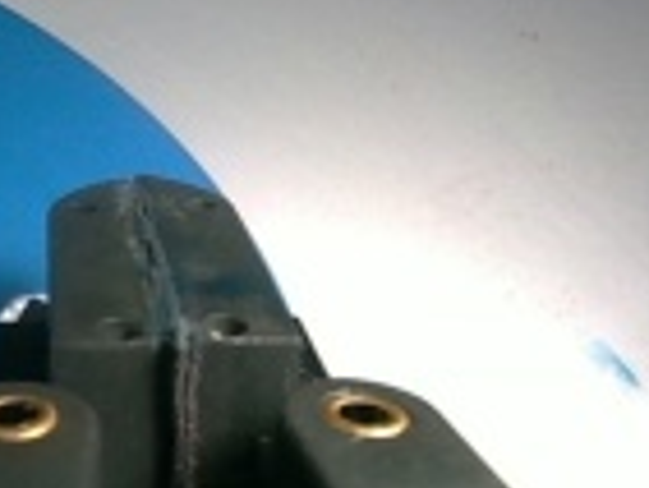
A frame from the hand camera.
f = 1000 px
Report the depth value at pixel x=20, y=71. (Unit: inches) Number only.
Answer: 5.6
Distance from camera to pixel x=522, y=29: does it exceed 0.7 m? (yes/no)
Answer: no
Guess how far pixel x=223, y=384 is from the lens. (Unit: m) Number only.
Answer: 0.082
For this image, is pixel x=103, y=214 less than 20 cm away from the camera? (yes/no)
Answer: yes
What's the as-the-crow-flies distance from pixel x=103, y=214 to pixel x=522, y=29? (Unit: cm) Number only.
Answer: 25.2
